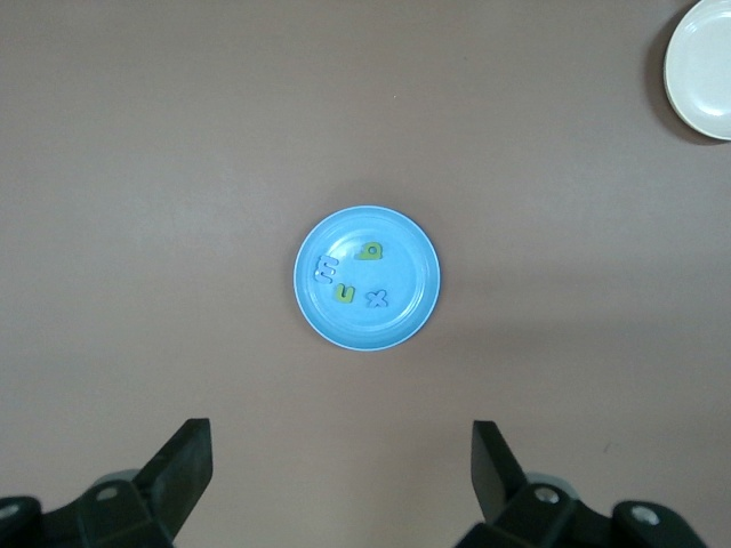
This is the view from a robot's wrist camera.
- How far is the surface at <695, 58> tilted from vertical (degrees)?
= 87
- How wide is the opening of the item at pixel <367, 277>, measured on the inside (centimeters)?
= 19
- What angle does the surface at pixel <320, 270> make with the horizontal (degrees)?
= 5
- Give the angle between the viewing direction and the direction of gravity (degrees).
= 4
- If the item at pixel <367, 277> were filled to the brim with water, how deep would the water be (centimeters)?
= 2
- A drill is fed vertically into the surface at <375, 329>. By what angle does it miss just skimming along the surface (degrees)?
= 65
